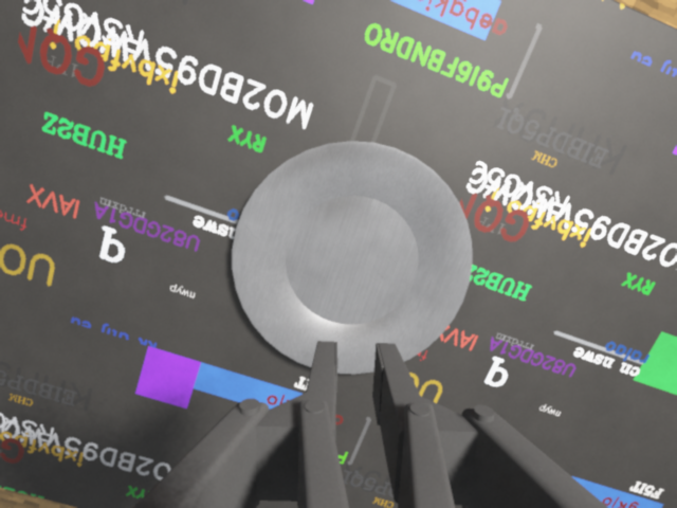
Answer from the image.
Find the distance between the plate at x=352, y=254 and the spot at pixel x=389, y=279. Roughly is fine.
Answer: ~0.04 m
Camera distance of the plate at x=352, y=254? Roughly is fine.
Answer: I'd estimate 0.35 m.
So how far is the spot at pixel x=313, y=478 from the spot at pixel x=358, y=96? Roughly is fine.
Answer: Around 0.31 m.
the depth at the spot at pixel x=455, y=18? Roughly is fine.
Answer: About 0.31 m from the camera.
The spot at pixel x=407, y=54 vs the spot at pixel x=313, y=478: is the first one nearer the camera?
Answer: no
